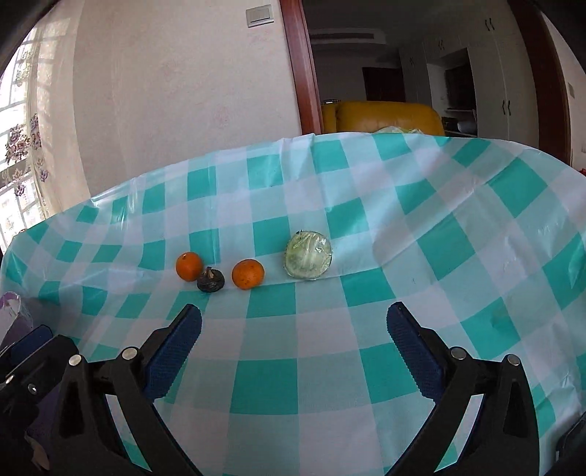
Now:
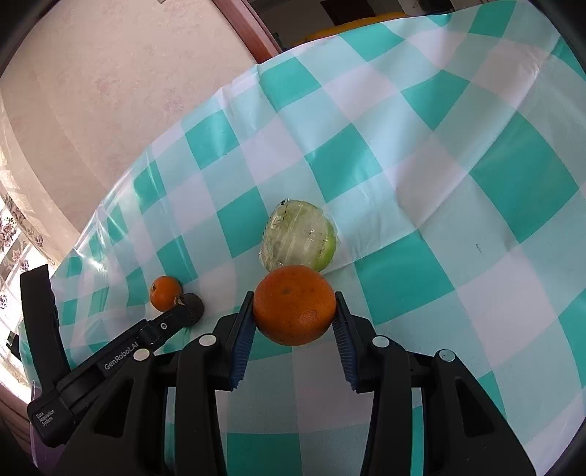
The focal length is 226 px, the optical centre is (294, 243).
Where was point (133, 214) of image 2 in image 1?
[177, 196]
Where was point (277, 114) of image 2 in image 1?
[315, 174]
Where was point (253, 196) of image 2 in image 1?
[283, 221]
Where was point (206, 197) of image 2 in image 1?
[248, 209]
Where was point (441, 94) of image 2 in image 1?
[418, 194]
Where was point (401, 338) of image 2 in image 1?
[363, 314]
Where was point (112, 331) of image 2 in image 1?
[112, 282]
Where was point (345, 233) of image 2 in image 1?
[338, 259]
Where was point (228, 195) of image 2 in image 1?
[265, 214]
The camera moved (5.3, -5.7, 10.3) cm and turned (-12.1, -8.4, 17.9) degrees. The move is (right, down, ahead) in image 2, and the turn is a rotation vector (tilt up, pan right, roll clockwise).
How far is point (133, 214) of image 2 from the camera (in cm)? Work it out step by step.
In image 1: (177, 196)
Lens distortion: too large to triangulate
Estimated depth ~ 27.0 cm
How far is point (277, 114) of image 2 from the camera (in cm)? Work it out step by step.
In image 1: (315, 174)
Lens distortion: too large to triangulate
Estimated depth ~ 20.8 cm
